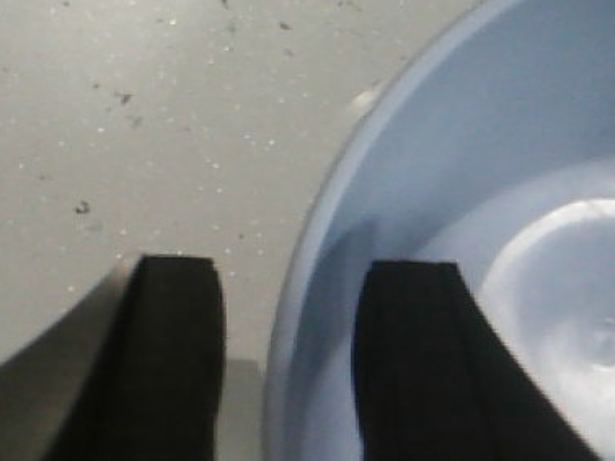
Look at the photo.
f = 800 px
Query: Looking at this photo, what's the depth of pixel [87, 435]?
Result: That's 8.0 centimetres.
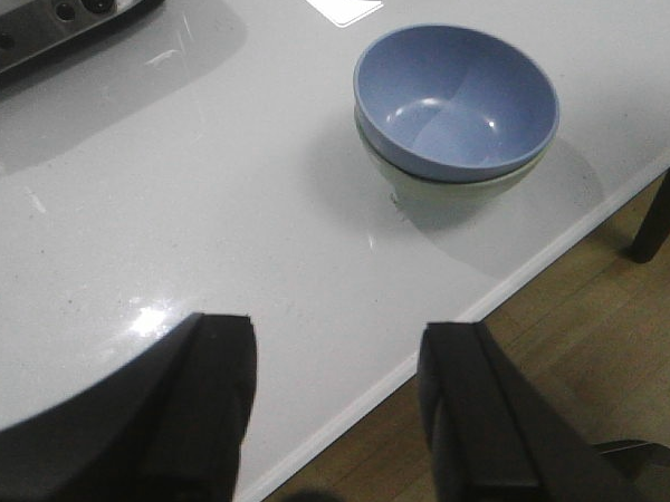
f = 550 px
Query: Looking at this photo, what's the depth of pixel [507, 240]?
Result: That's 37.6 centimetres.
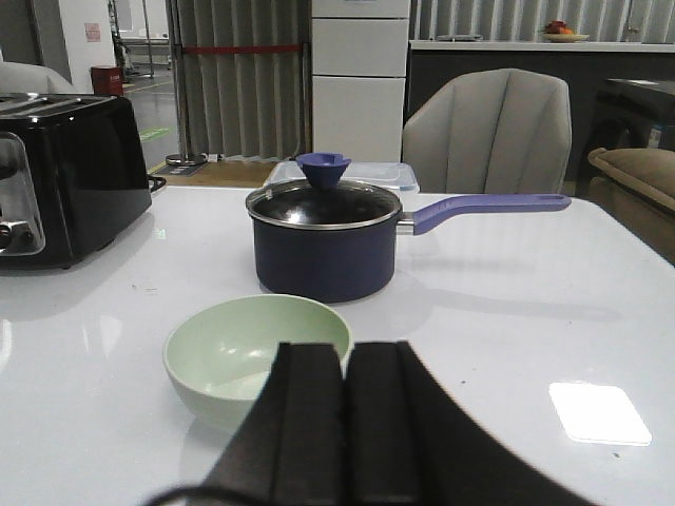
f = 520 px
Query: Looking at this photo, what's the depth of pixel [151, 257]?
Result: That's 64.9 centimetres.
